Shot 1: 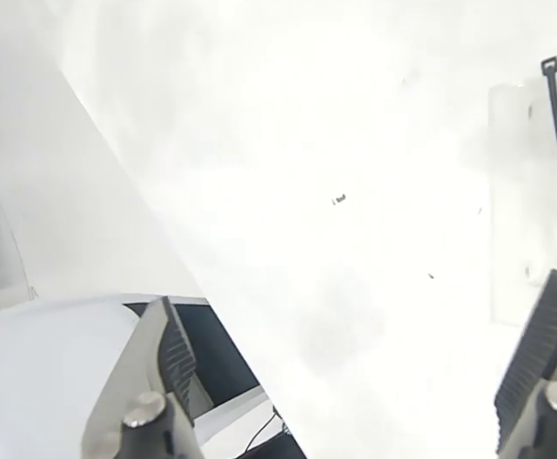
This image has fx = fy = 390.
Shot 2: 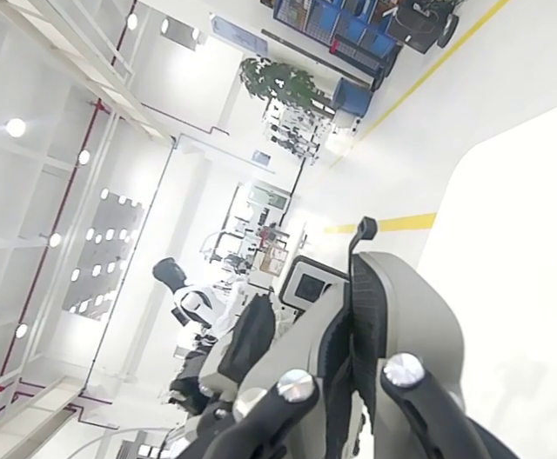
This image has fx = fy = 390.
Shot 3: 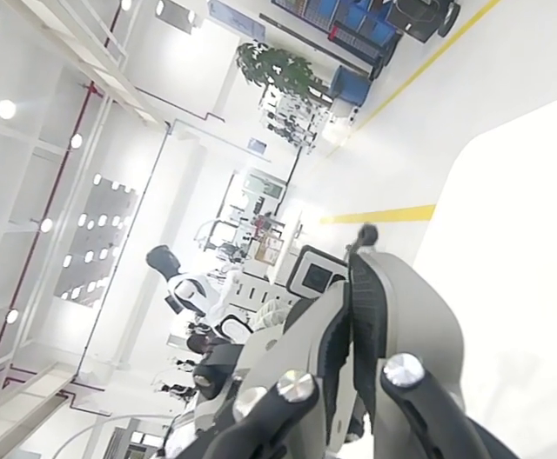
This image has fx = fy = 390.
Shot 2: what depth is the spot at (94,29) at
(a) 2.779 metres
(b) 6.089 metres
(b)
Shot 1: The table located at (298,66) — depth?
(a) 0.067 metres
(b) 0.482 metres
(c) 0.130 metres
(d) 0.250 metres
(d)
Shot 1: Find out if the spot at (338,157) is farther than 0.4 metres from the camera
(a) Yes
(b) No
(b)
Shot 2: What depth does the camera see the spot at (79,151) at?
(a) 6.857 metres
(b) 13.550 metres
(a)
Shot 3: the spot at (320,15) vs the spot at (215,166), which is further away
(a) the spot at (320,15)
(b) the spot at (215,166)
(b)
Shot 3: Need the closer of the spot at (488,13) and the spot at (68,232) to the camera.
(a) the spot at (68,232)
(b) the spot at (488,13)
(b)
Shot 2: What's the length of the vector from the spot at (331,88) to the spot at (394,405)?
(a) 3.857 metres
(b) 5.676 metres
(b)
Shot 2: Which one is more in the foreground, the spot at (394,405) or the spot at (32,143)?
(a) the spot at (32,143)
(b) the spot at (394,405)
(b)
